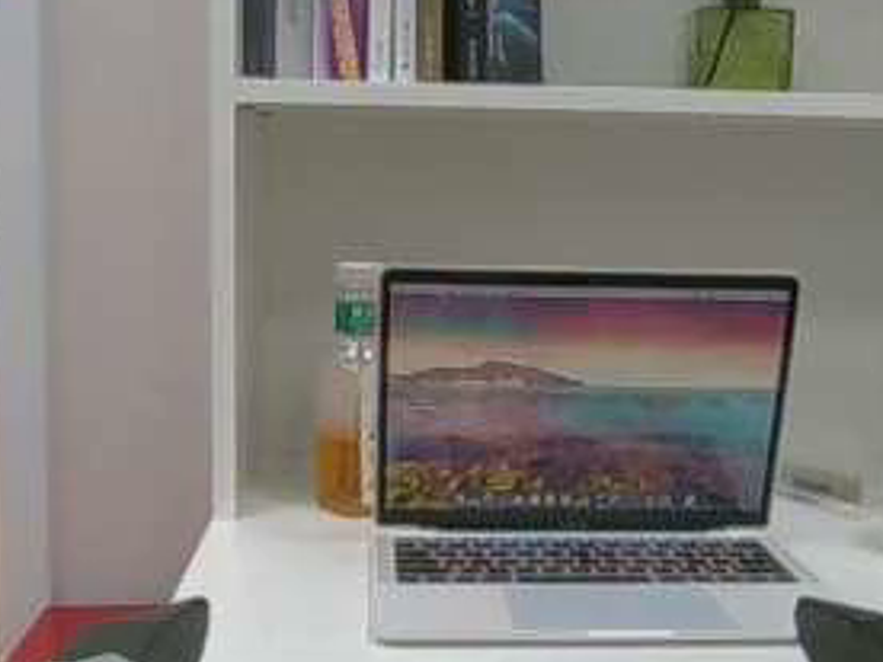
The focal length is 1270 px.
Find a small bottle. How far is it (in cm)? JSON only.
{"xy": [347, 410], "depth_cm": 99.4}
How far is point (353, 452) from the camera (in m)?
0.997
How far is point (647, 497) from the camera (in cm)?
93.5
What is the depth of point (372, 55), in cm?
100.9
